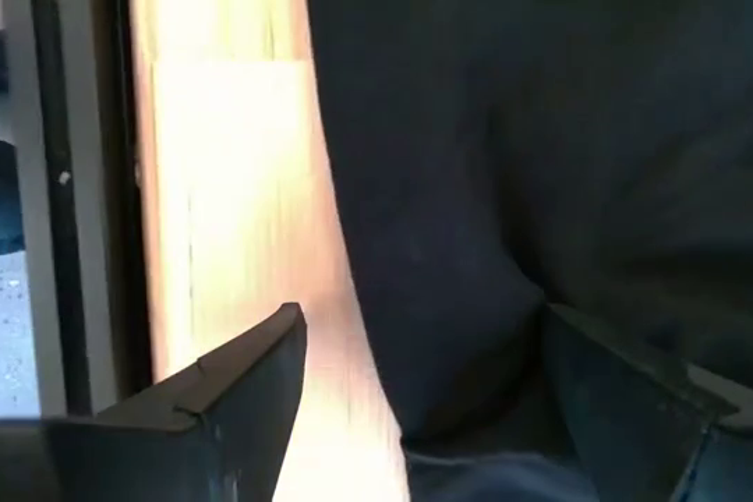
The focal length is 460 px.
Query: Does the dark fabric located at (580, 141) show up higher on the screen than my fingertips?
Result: Yes
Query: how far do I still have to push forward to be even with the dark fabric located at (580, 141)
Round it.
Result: 0.01 m
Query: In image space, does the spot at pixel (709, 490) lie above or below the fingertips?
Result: Below
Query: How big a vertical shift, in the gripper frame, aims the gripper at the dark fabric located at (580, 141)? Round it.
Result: 0.04 m up
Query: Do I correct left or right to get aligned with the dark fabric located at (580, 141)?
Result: Right
